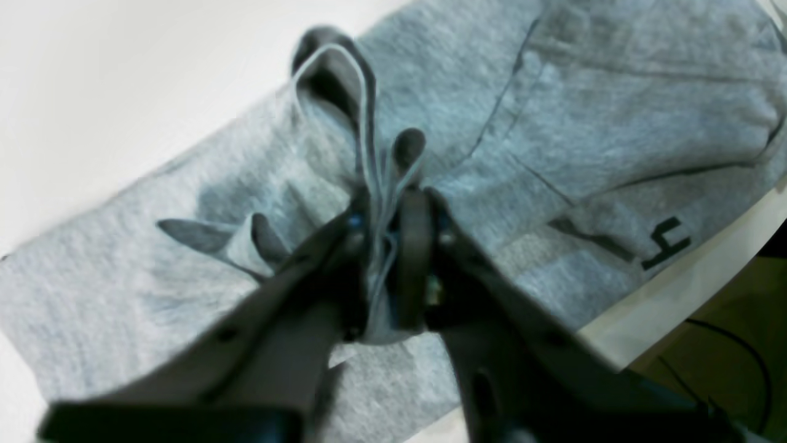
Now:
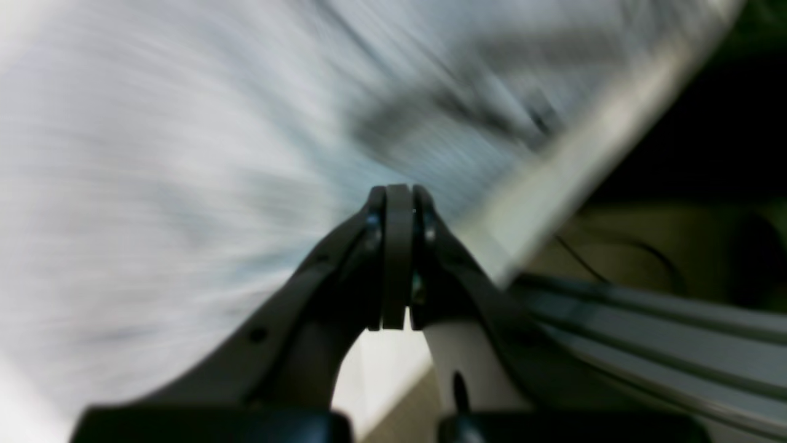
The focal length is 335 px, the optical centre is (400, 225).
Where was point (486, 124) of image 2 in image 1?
[593, 241]
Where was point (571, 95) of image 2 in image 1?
[696, 209]
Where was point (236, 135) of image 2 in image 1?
hidden
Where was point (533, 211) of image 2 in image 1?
[634, 331]
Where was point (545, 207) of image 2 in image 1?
[648, 327]
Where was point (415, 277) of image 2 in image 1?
on the gripper
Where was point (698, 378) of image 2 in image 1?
out of view
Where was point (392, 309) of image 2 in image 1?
on the gripper
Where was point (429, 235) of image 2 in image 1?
on the gripper
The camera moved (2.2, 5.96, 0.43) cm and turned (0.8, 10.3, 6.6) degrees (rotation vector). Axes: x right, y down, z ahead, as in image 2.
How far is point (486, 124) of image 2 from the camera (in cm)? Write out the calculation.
In image 1: (593, 241)
Lens distortion: small
Corrected for the turn = (593, 241) rotated by (-0.8, -10.3, -6.6) degrees = (521, 227)
Shift in y = 227 - 124 = 103 px
Pixels from centre = 227 - 225 = 2 px
Depth = (focal length × move down - pixels from centre × move ahead) / shift = (335 × 5.96 - 2 × 0.43) / 103 = (1996.6 - 0.86) / 103 = 1995.74 / 103 = 19.4 cm
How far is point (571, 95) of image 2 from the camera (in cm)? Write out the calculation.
In image 1: (696, 209)
Lens distortion: small
Corrected for the turn = (696, 209) rotated by (-0.8, -10.3, -6.6) degrees = (600, 189)
Shift in y = 189 - 95 = 94 px
Pixels from centre = 189 - 225 = -36 px
Depth = (focal length × move down - pixels from centre × move ahead) / shift = (335 × 5.96 - (-36) × 0.43) / 94 = (1996.6 - (-15.48)) / 94 = 2012.08 / 94 = 21.4 cm
